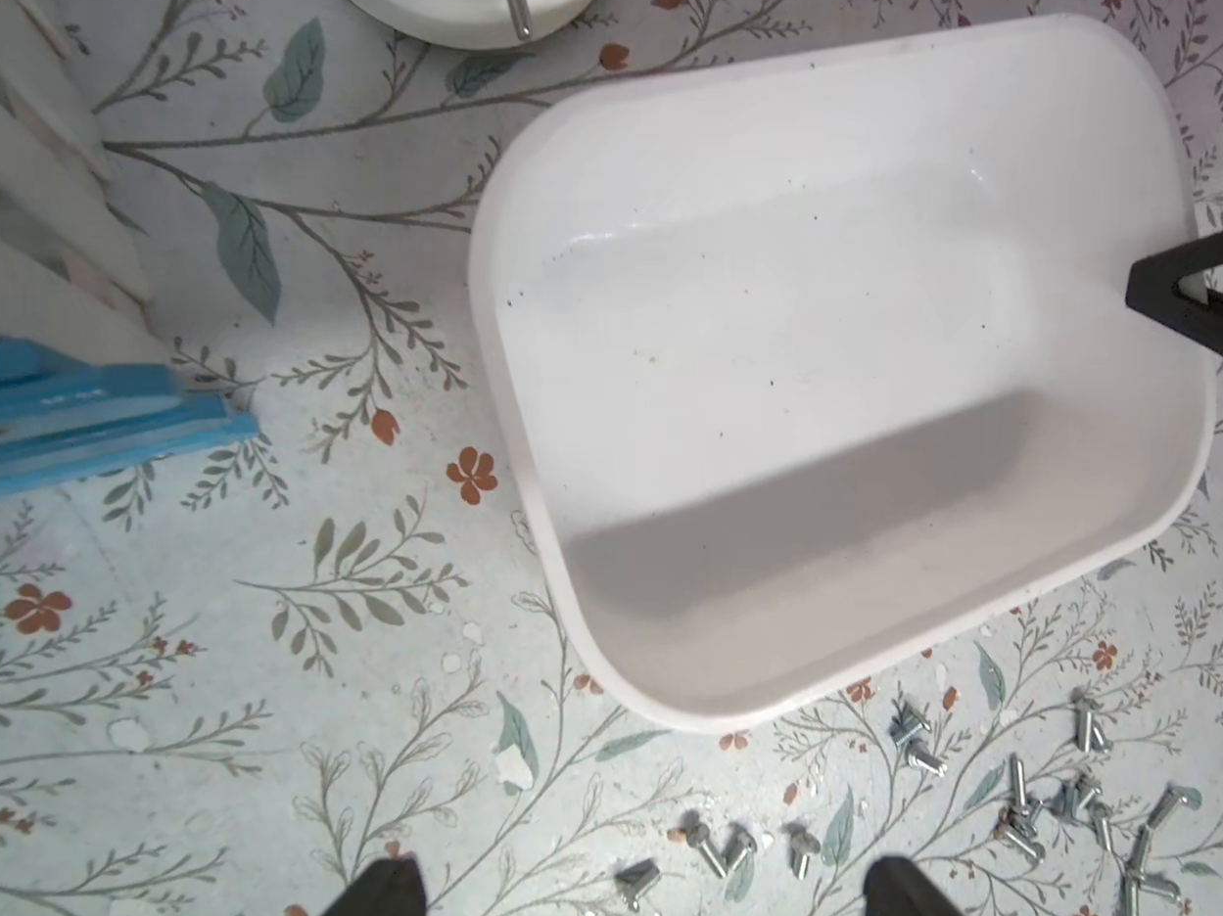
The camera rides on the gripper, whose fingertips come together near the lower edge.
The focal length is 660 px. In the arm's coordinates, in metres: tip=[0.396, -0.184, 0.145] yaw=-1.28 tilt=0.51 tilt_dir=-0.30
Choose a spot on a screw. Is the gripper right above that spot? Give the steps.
Screw: pixel (806, 846)
Spot straight below the gripper: (537, 653)
Offset right in the picture ≈ 0.107 m
Offset up in the picture ≈ -0.082 m
Picture right, in the arm's axes = (cos(yaw), sin(yaw)) = (cos(-1.28), sin(-1.28)) = (0.287, -0.958)
Picture up, in the arm's axes = (-sin(yaw), cos(yaw)) = (0.958, 0.287)
Move = offset right · picture right + offset up · picture up = 0.107 · (0.287, -0.958) + (-0.082) · (0.958, 0.287) = (-0.048, -0.126) m
New position = tip + move = (0.396, -0.184) + (-0.048, -0.126) = (0.348, -0.310) m
Distance to move = √((-0.048)² + (-0.126)²) = 0.135 m
Lined up (within 0.02 m)? 0.135 ≥ 0.02, so no
